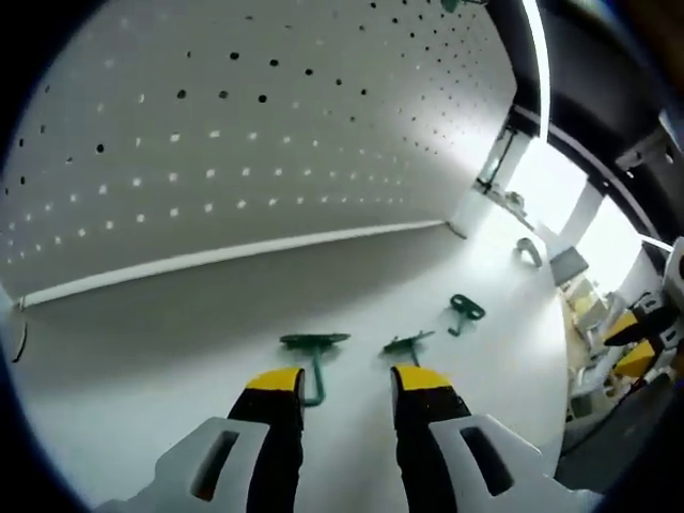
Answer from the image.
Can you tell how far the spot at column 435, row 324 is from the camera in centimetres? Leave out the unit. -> 19.6
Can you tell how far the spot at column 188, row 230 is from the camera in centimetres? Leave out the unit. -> 13.5
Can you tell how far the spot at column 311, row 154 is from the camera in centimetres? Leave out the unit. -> 16.1
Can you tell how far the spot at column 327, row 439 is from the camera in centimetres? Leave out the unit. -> 9.5
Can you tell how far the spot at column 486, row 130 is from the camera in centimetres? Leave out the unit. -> 30.0
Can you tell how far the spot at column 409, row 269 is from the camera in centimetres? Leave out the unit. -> 25.4
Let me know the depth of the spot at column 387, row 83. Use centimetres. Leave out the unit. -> 14.7
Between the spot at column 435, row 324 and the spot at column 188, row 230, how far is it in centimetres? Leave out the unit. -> 22.3
